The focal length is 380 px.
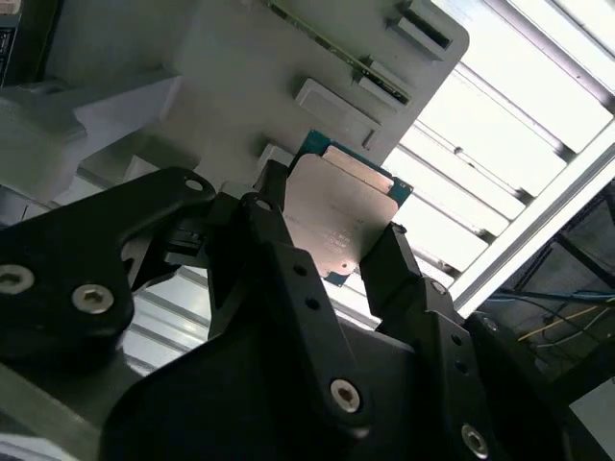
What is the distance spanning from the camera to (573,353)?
1470 millimetres

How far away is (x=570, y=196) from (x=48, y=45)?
0.368m

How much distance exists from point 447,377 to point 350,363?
0.076 ft

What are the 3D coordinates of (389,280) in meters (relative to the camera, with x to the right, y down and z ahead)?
(0.029, 0.018, 0.131)

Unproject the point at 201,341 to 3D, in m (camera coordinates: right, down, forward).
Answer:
(-0.096, 0.104, 0.349)

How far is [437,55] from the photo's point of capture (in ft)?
0.692

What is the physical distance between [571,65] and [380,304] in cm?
22.7

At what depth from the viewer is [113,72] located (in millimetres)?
237

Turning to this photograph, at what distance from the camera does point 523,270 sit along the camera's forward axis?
1.274 meters

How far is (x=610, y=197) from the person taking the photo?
3.353ft

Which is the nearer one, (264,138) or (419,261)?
(264,138)

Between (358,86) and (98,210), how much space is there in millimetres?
197

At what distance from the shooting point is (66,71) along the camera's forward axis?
23.7cm

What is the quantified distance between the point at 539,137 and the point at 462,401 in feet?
0.830

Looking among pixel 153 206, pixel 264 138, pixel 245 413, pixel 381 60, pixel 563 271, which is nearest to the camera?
pixel 245 413

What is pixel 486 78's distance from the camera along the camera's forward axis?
0.246m

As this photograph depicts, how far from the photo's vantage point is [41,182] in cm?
12.5

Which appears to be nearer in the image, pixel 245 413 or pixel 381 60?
pixel 245 413

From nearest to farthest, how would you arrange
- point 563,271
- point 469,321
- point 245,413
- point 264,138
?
point 245,413
point 469,321
point 264,138
point 563,271

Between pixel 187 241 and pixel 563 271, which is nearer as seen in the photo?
pixel 187 241

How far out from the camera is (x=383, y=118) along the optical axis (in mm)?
248

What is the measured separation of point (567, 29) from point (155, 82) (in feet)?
0.818

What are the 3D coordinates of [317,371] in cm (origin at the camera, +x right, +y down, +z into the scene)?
(0.2, 2.3, 6.2)
